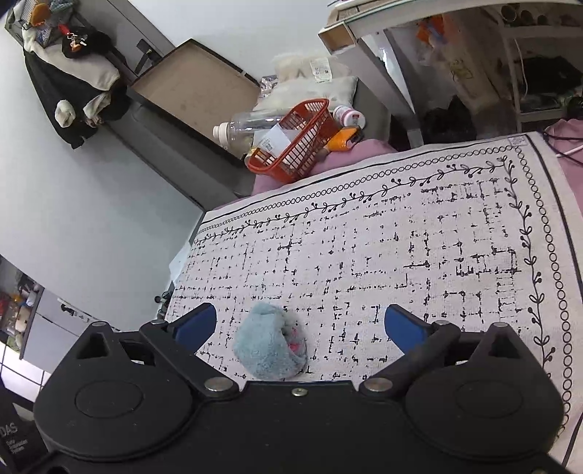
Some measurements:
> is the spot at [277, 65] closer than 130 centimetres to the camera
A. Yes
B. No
A.
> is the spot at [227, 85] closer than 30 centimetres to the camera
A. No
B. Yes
A.
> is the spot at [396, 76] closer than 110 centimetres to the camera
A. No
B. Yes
B.
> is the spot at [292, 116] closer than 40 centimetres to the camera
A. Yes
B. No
B.
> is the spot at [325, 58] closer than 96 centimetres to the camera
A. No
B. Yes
B.
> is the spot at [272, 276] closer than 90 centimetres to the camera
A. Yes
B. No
A.
